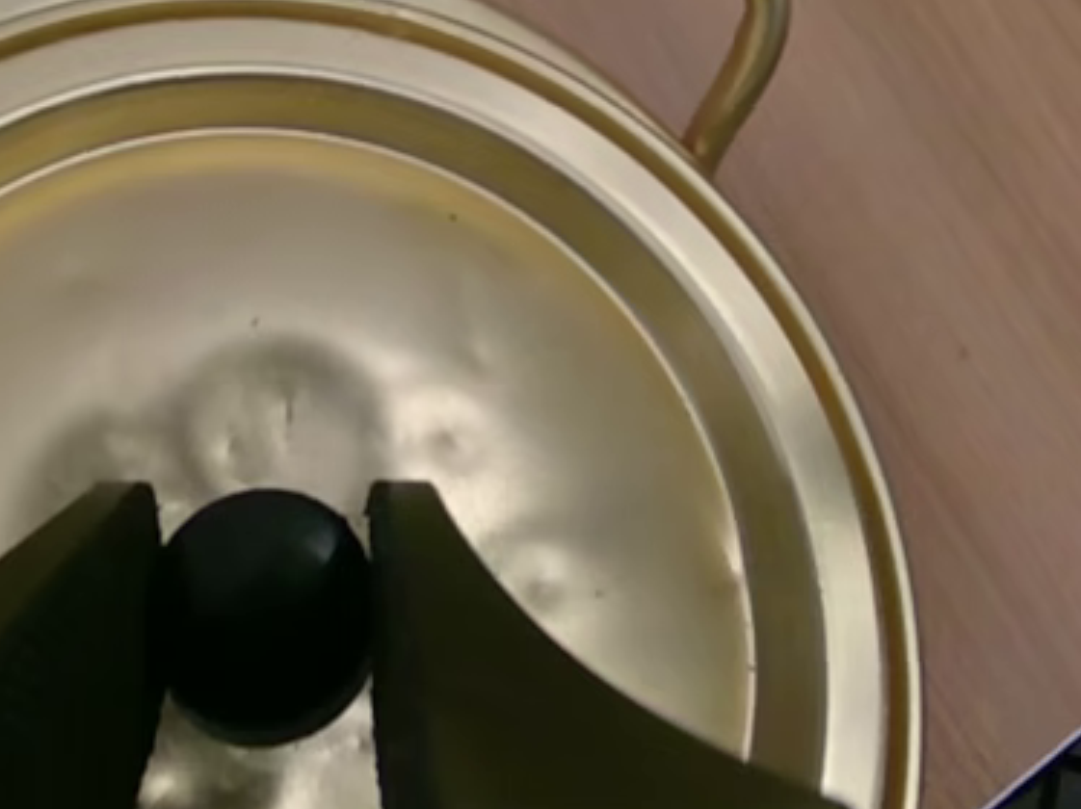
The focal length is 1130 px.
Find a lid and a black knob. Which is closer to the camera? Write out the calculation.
Lid: pixel (304, 275), depth ≈ 15.7 cm
Black knob: pixel (270, 622), depth ≈ 11.9 cm
Compare the depths: 11.9 < 15.7
Answer: black knob
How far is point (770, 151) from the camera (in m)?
0.245
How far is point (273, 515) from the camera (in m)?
0.122
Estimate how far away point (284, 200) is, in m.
0.158
